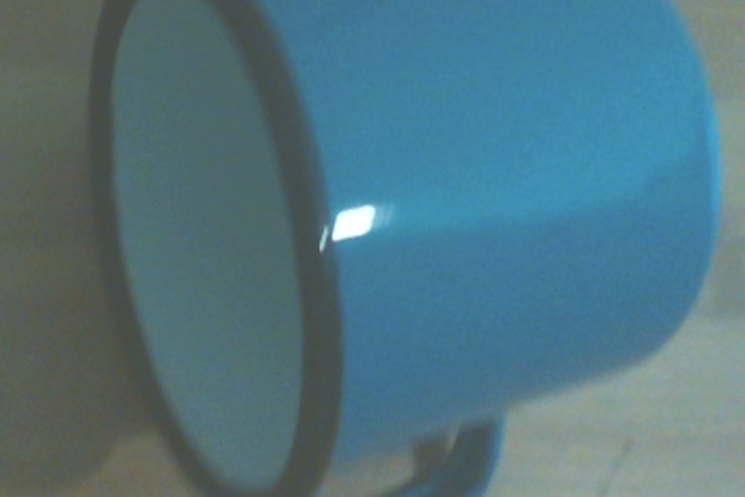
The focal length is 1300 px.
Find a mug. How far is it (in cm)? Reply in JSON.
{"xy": [409, 178], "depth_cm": 19.2}
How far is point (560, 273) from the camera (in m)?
0.201
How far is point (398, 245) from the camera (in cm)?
19.1
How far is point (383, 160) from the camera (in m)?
0.191
